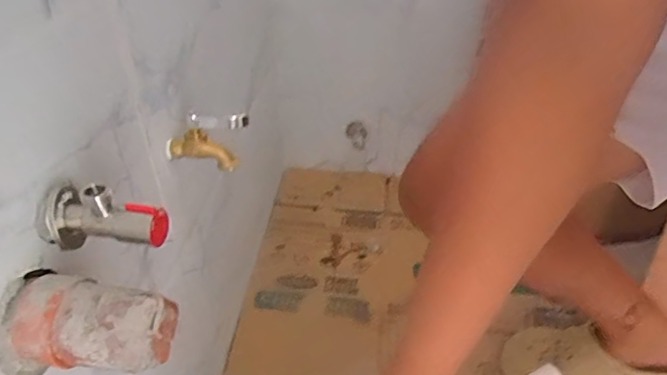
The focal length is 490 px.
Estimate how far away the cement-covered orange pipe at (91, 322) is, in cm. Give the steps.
Edge pixels: (5, 314), (172, 345)
Real size ≈ 11.5 cm
Size in pixels = √((172 - 5)² + (345 - 314)²) = 170 px
Depth = focal length · real size / size in pixels = 490 · 11.5 / 170 = 33.1 cm
